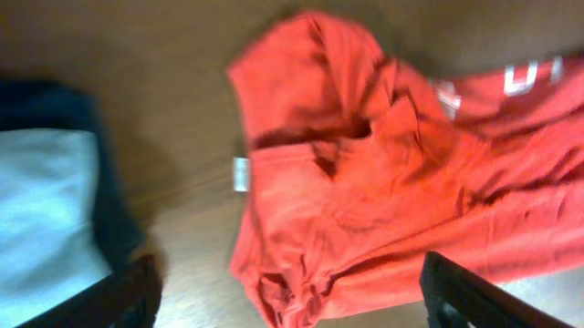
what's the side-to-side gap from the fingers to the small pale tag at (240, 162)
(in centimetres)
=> left 5cm
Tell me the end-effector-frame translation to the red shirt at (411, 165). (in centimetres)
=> right 11cm / down 5cm / forward 17cm
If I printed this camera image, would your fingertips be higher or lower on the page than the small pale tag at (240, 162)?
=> lower
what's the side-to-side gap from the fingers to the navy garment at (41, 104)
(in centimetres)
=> left 20cm
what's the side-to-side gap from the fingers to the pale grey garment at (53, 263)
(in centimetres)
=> left 17cm
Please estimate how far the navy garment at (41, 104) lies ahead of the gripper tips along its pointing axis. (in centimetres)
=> 16cm
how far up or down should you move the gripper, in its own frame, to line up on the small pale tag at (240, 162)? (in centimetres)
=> down 5cm
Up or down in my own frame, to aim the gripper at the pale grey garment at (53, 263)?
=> down
